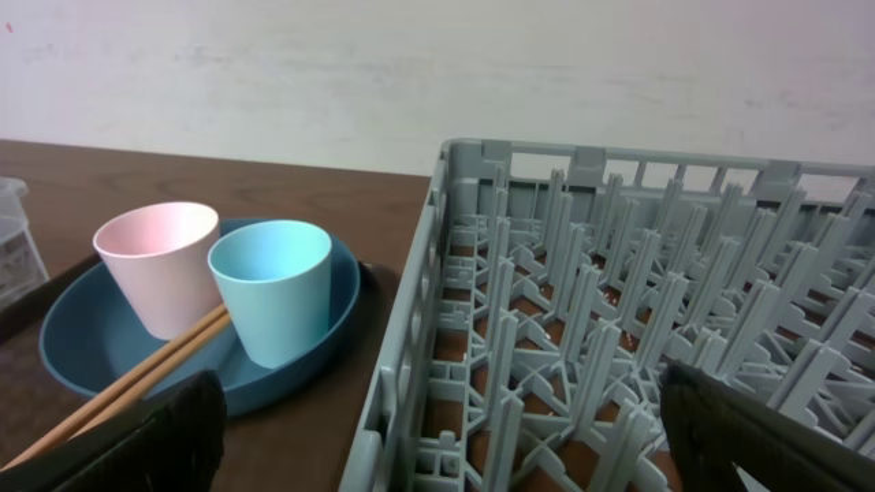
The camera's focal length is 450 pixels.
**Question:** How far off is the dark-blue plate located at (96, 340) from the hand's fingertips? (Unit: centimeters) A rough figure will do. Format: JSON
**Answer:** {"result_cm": 31}

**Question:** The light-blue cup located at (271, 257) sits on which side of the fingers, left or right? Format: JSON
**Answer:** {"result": "left"}

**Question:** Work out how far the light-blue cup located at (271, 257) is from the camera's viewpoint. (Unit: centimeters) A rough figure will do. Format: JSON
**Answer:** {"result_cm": 31}

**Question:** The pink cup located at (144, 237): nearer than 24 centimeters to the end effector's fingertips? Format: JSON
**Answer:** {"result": false}

